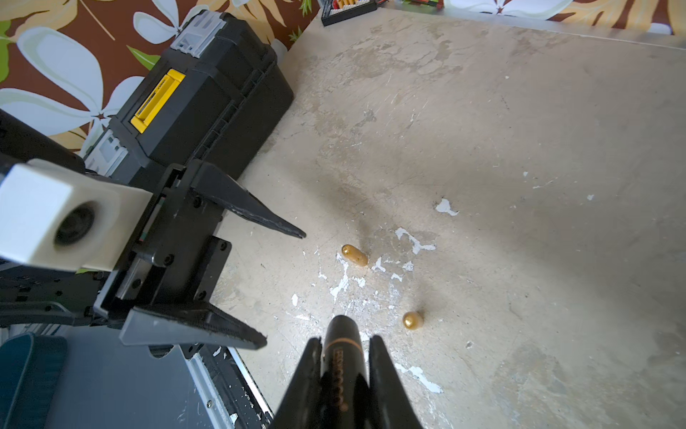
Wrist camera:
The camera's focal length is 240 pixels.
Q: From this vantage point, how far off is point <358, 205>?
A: 41.4 cm.
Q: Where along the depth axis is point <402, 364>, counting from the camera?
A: Around 31.2 cm.
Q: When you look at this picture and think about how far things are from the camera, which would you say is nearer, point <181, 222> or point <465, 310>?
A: Point <181, 222> is nearer.
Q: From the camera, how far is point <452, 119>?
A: I'd say 40.2 cm.
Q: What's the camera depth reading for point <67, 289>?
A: The camera is 32.1 cm from point <67, 289>.
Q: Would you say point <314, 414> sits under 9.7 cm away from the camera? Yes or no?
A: Yes
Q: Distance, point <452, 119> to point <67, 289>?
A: About 60.9 cm.
